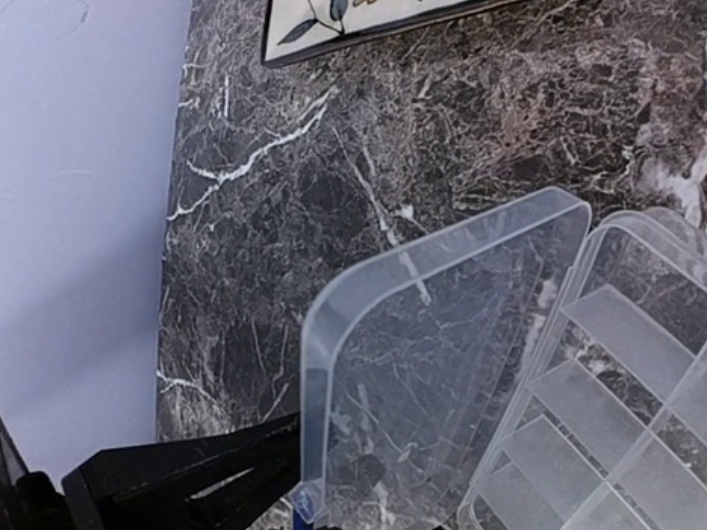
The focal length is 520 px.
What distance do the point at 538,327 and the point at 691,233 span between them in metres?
0.059

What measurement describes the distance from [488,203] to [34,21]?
1.708ft

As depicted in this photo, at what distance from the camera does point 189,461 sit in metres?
0.138

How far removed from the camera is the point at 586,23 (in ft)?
0.512

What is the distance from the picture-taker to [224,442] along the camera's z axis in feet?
0.475

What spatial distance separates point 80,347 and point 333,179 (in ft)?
1.261

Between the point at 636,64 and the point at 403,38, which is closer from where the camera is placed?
the point at 636,64

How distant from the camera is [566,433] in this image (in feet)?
0.511

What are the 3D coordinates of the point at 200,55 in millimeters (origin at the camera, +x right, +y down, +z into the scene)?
(-143, -203, 456)

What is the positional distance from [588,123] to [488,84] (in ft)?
0.160

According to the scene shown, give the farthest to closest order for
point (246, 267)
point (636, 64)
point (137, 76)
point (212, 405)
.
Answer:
point (137, 76), point (212, 405), point (246, 267), point (636, 64)

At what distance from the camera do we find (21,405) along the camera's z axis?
45.9cm

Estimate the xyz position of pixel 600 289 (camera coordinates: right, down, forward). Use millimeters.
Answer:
(78, 7, 152)

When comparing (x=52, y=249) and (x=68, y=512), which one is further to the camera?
(x=52, y=249)

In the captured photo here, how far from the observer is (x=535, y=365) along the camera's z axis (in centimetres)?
16.7

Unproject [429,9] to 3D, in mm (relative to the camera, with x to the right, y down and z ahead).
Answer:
(32, -104, 193)

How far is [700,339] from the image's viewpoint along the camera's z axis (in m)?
0.125

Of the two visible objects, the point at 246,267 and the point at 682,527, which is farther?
the point at 246,267

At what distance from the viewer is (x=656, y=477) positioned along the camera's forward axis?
5.07 inches

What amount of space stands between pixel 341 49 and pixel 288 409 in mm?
208

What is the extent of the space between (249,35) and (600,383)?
345mm

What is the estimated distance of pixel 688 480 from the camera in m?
0.120

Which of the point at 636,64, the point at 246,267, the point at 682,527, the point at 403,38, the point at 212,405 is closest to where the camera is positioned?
the point at 682,527
